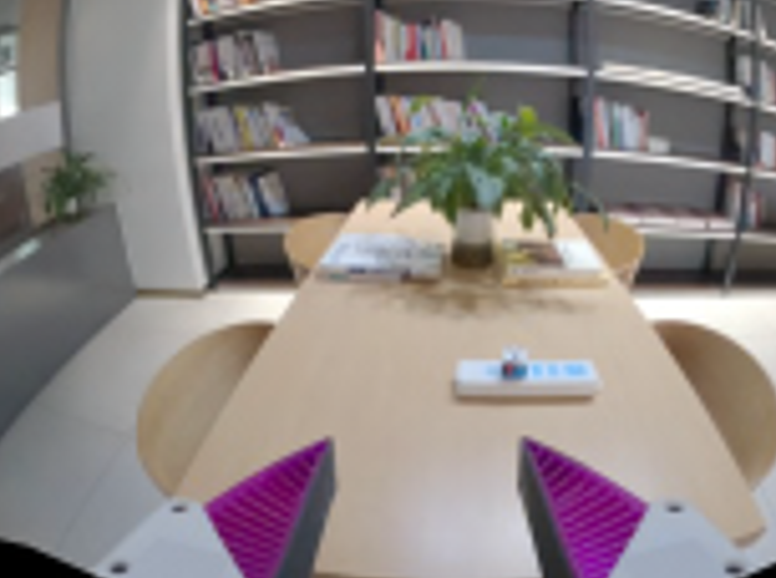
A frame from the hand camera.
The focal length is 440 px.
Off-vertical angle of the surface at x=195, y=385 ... 34°
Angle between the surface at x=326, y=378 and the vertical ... 90°
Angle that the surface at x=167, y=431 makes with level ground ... 58°
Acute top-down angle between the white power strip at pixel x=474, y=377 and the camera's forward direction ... 80°
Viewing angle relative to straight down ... 63°
